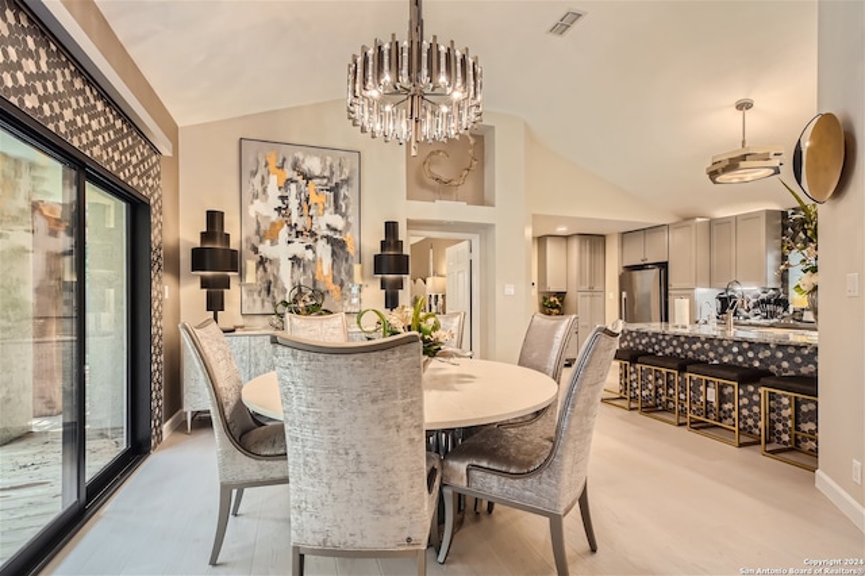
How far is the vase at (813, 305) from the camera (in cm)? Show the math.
Endpoints: (815, 287), (815, 323)
Actual size ≈ 24.0 cm
Apparent size = 323 - 287 = 36 px
Focal length ≈ 460 px
Distance = focal length · actual size / apparent size = 460 · 24.0 / 36 = 306.7 cm
